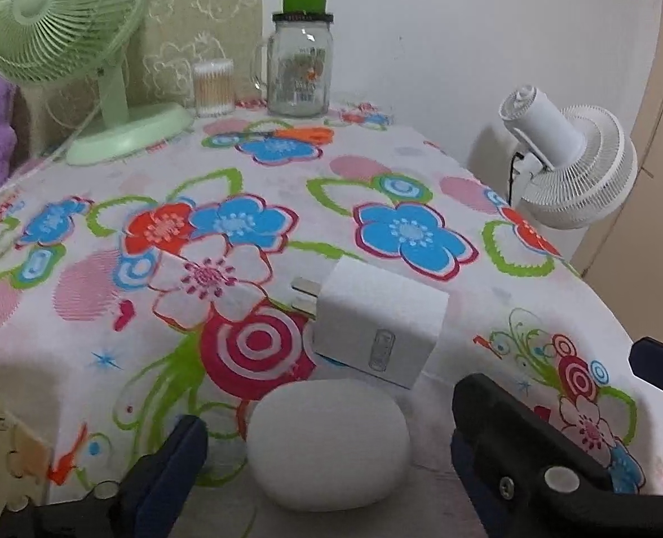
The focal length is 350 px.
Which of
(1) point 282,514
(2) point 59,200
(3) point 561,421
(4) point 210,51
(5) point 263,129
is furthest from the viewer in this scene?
(4) point 210,51

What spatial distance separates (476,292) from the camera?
18.5 cm

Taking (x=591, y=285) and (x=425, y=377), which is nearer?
(x=425, y=377)

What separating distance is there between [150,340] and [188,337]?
1.9cm

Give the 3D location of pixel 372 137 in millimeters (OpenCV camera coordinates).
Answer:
(46, -148, 366)

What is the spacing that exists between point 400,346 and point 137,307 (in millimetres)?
130

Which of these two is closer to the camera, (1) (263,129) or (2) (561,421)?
(2) (561,421)

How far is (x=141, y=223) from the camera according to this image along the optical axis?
21.6cm

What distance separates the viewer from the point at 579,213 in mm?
492

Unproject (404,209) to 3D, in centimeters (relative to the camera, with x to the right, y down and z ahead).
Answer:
(5.2, -4.4, 24.6)

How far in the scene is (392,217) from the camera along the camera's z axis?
23.5 cm

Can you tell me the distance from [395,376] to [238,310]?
79 millimetres

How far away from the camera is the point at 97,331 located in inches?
5.65

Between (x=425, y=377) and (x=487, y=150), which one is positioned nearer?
(x=425, y=377)

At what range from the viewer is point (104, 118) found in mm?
336

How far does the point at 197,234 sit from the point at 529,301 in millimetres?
207

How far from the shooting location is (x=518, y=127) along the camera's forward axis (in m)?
0.505

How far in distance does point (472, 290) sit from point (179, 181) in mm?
235

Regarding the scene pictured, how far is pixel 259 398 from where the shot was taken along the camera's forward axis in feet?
0.417

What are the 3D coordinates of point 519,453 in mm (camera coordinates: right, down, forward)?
(41, 38, 58)

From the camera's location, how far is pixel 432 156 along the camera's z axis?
34.1cm

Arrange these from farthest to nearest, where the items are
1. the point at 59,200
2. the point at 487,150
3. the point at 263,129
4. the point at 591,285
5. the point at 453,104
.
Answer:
1. the point at 591,285
2. the point at 487,150
3. the point at 453,104
4. the point at 263,129
5. the point at 59,200

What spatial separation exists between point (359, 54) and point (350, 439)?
1.887ft
